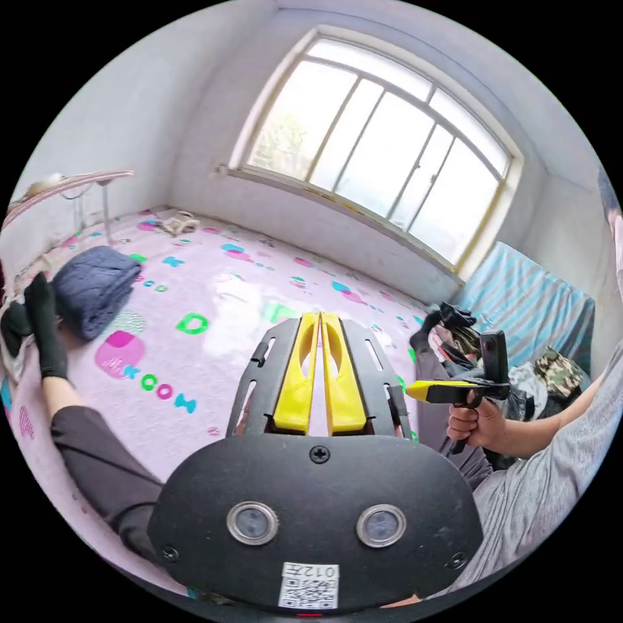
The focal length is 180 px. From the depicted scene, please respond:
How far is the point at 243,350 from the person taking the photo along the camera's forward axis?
1.465ft

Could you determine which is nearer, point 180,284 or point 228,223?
point 180,284

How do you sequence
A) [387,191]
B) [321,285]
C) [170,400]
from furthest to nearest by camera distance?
[387,191] > [321,285] > [170,400]

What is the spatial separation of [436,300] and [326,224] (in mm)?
1288

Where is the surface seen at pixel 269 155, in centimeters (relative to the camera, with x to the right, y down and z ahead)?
(-37.6, -134.1, 115.1)

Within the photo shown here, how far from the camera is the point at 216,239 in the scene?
37.84 inches

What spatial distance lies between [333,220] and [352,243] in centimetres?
23.0

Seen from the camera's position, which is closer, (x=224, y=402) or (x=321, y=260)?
(x=224, y=402)

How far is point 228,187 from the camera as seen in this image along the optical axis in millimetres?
1115

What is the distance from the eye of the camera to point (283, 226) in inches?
51.14

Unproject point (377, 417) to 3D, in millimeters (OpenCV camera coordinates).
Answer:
(24, 39, 61)

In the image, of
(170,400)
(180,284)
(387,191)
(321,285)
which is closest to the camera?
(170,400)

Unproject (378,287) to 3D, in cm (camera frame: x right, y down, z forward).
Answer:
(49.4, -21.6, 135.9)

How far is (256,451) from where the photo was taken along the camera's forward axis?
1.79 inches

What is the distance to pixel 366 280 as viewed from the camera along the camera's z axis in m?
1.38

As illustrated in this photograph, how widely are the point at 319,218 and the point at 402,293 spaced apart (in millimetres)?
971

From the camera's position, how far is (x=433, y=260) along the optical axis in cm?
135.6

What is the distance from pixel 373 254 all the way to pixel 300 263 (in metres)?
0.64

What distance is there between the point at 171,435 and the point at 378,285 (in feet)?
4.87

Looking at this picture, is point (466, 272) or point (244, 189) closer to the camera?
point (244, 189)

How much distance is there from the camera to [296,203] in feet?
3.91

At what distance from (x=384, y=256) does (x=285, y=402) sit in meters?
1.53

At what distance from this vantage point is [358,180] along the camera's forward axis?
49.24 inches
